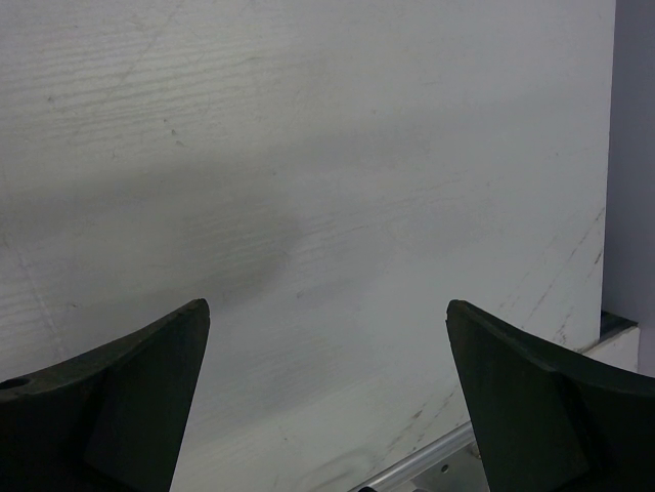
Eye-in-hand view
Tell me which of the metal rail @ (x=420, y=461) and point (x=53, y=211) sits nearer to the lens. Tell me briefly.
Point (x=53, y=211) is nearer the lens.
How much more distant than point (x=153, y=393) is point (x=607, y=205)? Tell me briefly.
24.7 centimeters more distance.
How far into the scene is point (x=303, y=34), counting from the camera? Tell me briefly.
18.5 centimeters.
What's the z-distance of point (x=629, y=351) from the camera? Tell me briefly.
I'd estimate 37.0 centimeters.
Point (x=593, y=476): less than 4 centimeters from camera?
no
